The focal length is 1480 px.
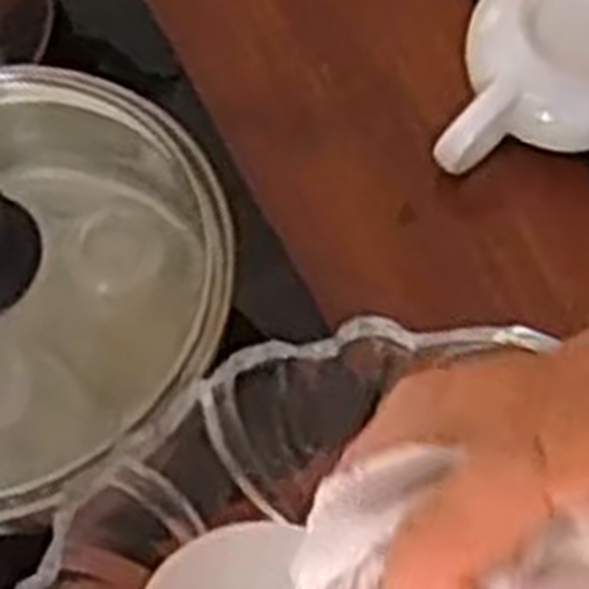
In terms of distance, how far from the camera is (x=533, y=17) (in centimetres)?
54.6

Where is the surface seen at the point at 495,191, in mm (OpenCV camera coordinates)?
(80, -41, 581)

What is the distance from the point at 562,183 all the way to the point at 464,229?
1.69 inches

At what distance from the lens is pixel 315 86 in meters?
0.608

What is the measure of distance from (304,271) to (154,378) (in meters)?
0.081

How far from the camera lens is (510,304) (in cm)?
56.3

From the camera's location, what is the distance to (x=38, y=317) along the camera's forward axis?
1.736 feet

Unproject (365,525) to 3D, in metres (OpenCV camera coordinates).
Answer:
(0.013, 0.042, 0.270)

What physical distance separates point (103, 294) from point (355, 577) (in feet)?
0.772

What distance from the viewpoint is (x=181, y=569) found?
468mm

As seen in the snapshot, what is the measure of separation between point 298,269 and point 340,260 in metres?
0.017

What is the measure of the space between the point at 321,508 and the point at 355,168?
334 millimetres

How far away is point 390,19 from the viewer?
61.4cm

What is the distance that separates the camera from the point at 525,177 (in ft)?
1.896

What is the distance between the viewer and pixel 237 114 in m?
0.611

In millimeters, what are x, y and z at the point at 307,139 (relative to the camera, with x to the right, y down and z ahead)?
(5, -63, 600)

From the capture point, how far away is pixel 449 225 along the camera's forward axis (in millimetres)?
581

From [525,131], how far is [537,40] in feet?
0.131
